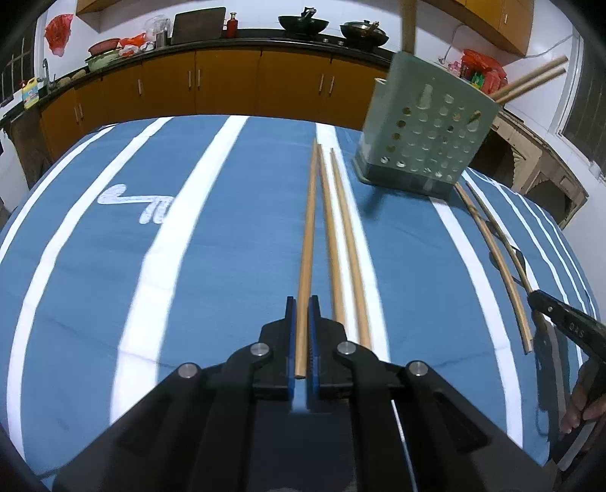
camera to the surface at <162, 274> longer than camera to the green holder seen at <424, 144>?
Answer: no
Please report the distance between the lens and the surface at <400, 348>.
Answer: It's roughly 12.4 centimeters from the lens.
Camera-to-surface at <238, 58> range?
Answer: Depth: 91.3 centimeters.
